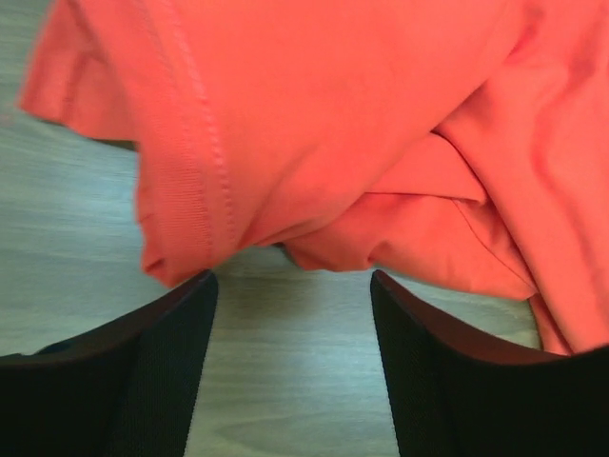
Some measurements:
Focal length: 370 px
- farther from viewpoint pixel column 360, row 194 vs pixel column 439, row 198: pixel column 439, row 198
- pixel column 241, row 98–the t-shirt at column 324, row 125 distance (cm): 3
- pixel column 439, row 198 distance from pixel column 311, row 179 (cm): 8
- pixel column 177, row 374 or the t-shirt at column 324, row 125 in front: pixel column 177, row 374
